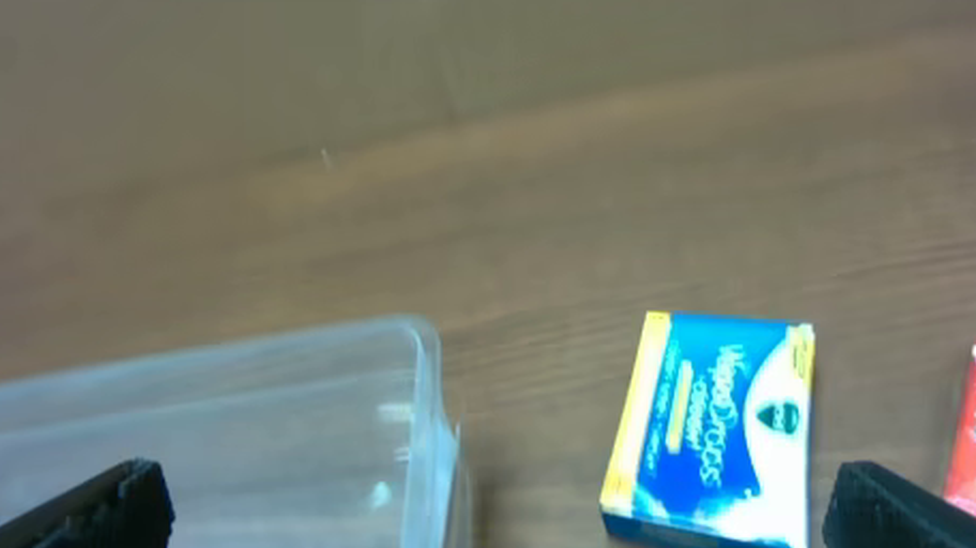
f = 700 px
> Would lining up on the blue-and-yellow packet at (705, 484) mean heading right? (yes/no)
yes
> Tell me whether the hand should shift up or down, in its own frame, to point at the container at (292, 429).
The gripper should go down.
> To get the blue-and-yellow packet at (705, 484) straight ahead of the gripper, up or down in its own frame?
Move the gripper down.
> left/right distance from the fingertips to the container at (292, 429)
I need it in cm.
Roughly 10.1 cm left.
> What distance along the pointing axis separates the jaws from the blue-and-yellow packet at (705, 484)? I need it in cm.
14.9 cm along the approach axis.
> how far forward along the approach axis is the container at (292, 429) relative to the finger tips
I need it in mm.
I'd say 210 mm.
